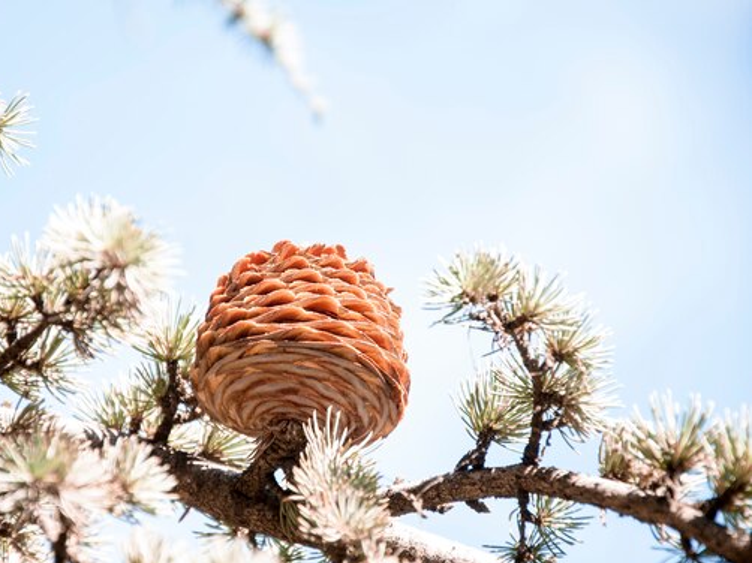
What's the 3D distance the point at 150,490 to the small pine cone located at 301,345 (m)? ~0.077 m
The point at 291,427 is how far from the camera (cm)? ~40.9 cm
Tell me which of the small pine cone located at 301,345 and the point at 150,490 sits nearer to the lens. the point at 150,490
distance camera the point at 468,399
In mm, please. ~441 mm
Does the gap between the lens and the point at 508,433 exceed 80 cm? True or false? false
